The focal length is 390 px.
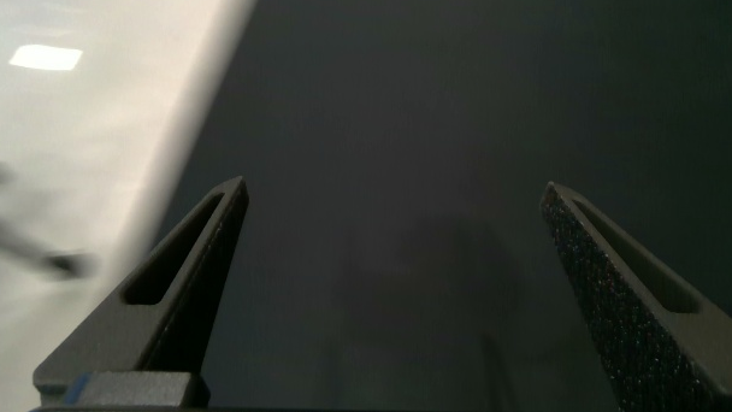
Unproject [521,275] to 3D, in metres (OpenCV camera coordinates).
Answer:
(0.110, 0.049, 0.276)

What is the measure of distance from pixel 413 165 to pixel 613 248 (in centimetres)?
24.0

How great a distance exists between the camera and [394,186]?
1.072ft

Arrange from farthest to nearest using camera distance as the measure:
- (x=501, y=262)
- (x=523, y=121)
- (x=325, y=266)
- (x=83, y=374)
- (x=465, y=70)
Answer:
(x=465, y=70)
(x=523, y=121)
(x=325, y=266)
(x=501, y=262)
(x=83, y=374)

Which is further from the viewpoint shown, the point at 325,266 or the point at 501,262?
the point at 325,266

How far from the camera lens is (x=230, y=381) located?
0.885 feet

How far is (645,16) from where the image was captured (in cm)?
37.1

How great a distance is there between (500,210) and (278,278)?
0.180 m

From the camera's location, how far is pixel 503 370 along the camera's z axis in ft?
0.812

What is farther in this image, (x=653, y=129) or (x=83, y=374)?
(x=653, y=129)

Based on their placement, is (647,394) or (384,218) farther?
(384,218)

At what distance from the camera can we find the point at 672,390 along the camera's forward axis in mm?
73

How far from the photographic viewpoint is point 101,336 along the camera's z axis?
0.069 meters

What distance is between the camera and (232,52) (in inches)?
17.62

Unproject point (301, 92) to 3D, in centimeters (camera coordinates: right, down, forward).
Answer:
(-6.6, -11.6, 39.8)

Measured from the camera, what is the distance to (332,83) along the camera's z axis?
0.397 m

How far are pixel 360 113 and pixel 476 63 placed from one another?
0.124 metres

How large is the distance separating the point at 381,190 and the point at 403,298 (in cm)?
9.3

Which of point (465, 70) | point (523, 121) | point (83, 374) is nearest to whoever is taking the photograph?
point (83, 374)

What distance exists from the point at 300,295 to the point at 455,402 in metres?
0.130

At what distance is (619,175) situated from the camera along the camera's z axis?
0.300 meters

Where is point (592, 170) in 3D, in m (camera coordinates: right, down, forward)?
(0.177, -0.028, 0.304)

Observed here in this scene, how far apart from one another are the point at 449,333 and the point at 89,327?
0.767ft
